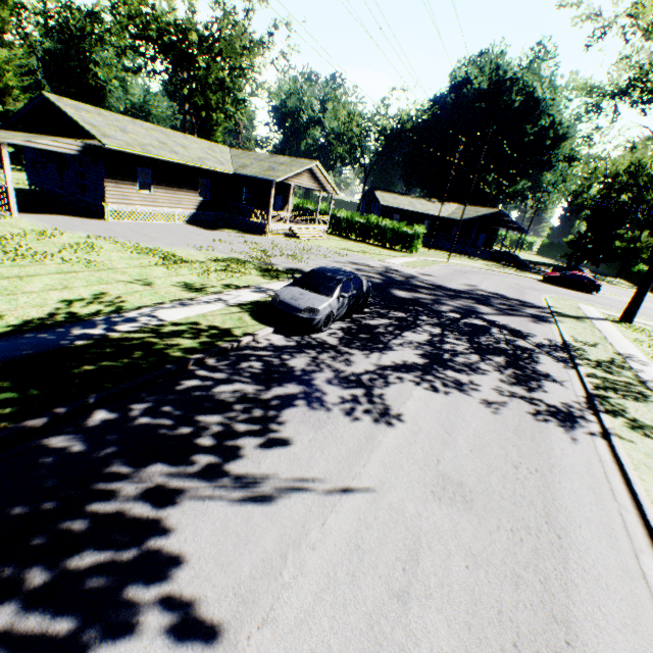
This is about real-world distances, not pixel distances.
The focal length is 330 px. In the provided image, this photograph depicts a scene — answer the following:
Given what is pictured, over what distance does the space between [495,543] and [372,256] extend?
25.3 metres

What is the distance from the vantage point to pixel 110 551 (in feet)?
11.9

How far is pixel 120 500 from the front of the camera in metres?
4.20

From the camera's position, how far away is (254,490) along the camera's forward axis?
185 inches

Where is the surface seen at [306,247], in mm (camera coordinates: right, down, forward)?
(-1604, -6376, 26328)

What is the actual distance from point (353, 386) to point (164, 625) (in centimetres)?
539

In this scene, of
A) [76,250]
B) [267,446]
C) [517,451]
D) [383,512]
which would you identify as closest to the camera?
[383,512]

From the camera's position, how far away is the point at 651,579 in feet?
15.0

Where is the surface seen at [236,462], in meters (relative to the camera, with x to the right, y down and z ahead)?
(-1.41, 2.12, 5.09)

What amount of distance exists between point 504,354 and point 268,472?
10.1 metres

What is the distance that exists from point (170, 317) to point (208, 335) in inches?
58.4

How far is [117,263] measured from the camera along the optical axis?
13297 mm

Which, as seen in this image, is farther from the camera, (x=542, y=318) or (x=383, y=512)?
(x=542, y=318)

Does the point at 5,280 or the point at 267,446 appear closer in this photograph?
the point at 267,446

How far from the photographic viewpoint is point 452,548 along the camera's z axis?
4.42 m

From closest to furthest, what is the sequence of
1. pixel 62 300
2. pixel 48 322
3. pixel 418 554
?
pixel 418 554
pixel 48 322
pixel 62 300

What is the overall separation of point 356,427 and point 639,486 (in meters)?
5.45

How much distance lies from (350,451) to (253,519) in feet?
6.76

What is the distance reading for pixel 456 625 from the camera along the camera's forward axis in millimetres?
3582

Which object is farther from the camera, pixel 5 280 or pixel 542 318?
pixel 542 318

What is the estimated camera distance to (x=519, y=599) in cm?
397

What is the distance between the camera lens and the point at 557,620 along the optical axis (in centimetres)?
383

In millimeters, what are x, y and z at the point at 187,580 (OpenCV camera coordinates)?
(-1499, 2729, 3514)
